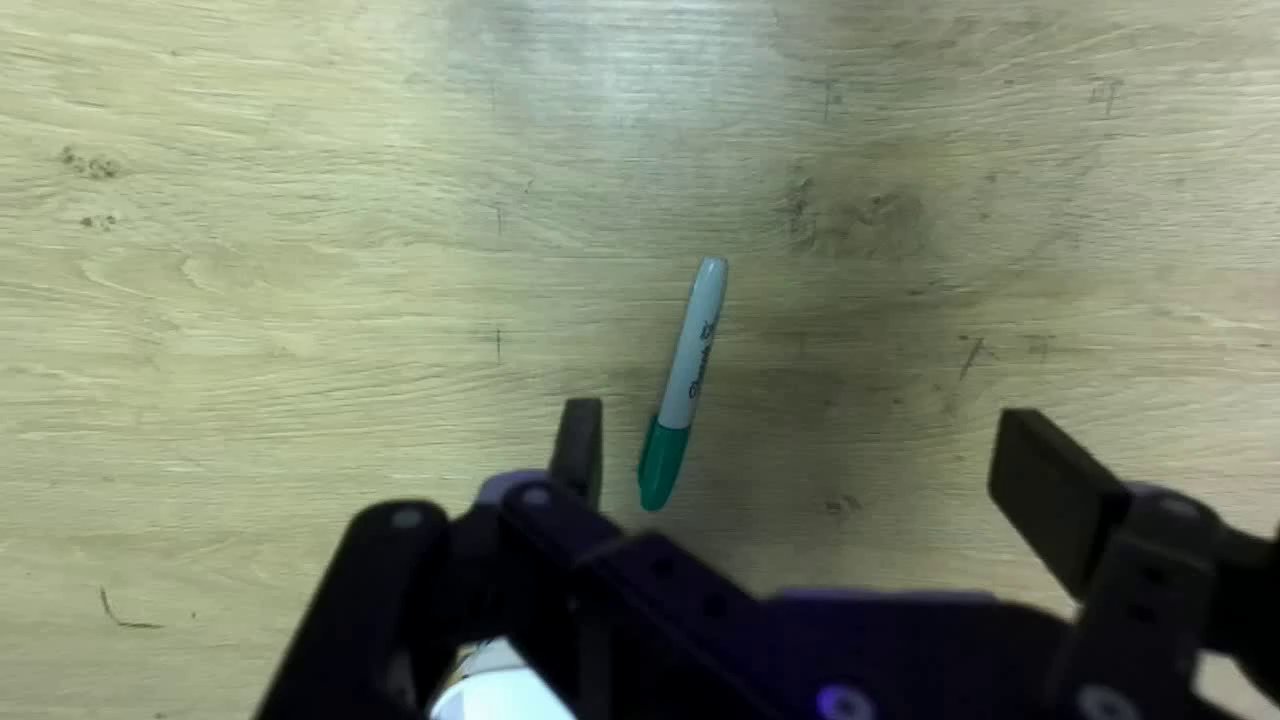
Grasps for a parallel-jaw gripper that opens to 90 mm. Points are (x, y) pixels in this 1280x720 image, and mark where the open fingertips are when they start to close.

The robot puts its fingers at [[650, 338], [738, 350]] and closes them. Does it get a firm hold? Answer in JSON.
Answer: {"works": true}

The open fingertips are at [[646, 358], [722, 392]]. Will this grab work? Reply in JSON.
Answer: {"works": true}

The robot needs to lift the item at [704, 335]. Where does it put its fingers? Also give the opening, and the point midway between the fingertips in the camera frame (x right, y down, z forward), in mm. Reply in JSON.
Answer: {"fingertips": [[644, 380], [717, 398]], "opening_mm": 39, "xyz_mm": [18, 14, 375]}

